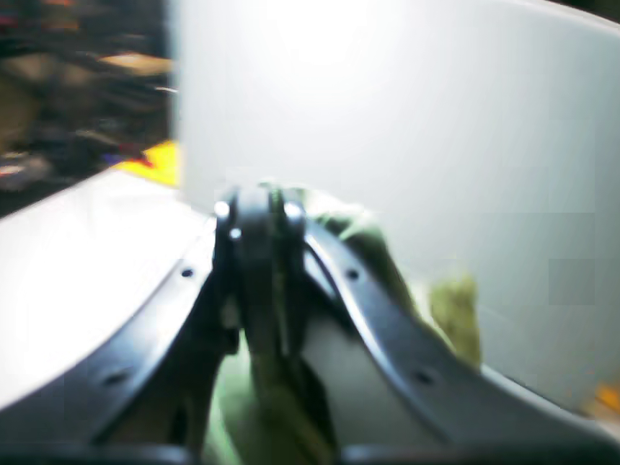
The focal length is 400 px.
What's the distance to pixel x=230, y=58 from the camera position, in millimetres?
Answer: 545
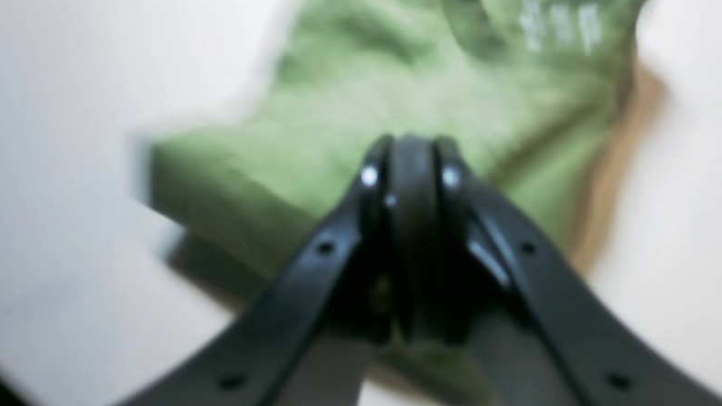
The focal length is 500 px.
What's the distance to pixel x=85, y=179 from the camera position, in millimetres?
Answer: 290
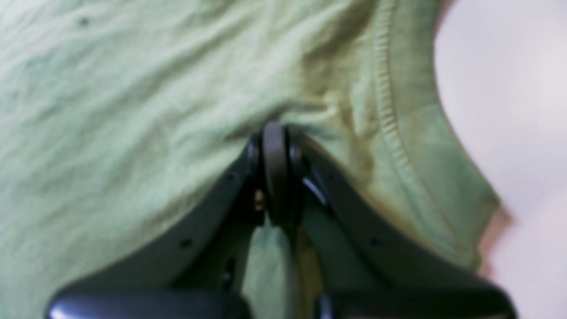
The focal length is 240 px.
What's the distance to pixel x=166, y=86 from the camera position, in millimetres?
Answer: 131
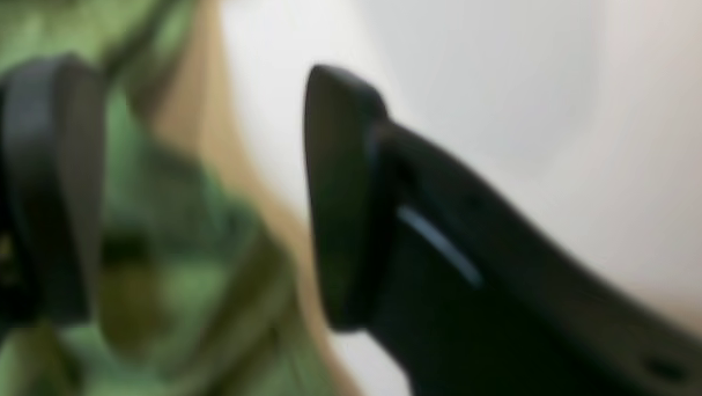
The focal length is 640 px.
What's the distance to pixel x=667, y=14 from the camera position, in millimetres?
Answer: 260
